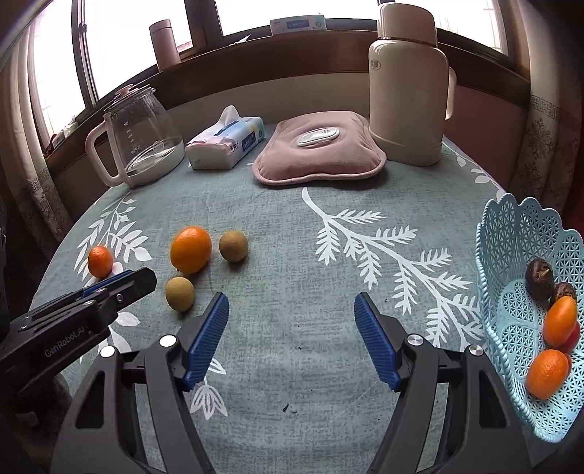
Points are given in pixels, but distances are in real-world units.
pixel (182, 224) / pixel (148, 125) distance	266 mm
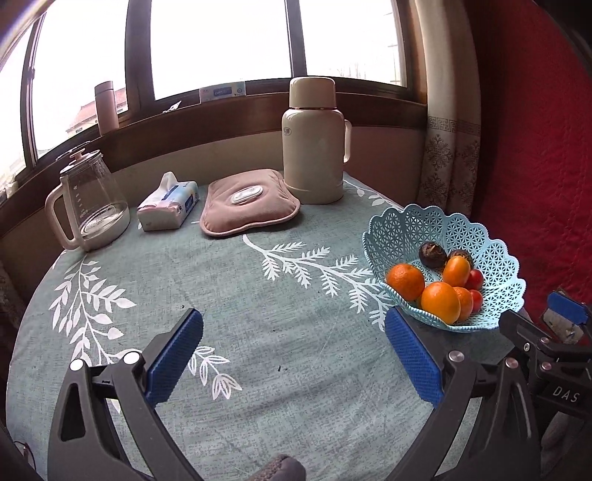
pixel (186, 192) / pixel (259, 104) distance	325 mm
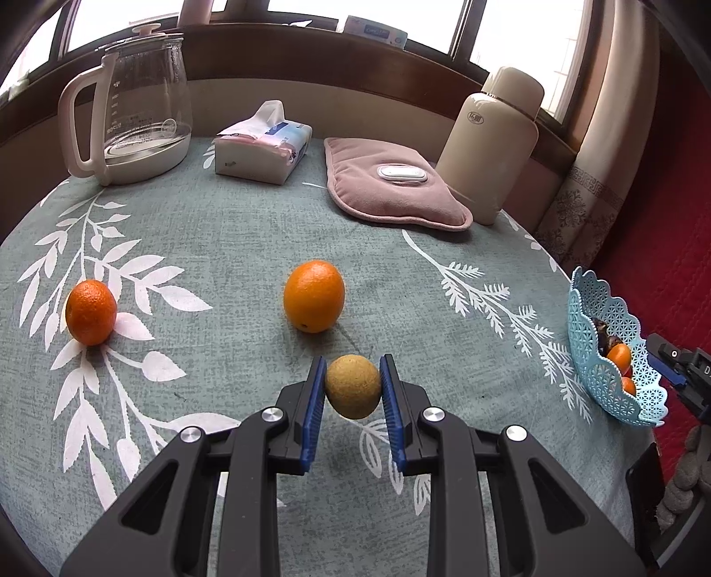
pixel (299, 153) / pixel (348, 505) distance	344 mm
